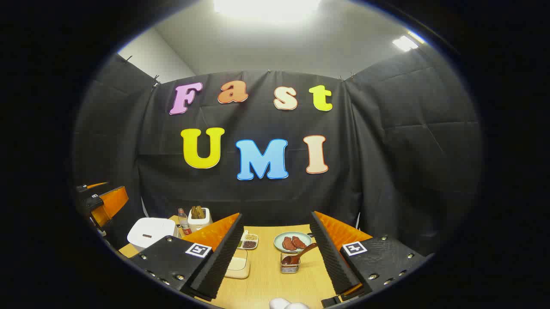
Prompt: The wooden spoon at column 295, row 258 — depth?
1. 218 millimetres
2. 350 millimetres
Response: 2. 350 millimetres

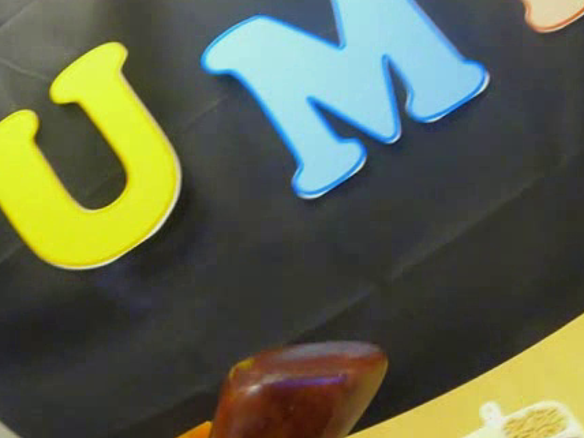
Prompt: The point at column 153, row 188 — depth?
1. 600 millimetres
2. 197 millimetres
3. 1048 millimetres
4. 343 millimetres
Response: 1. 600 millimetres

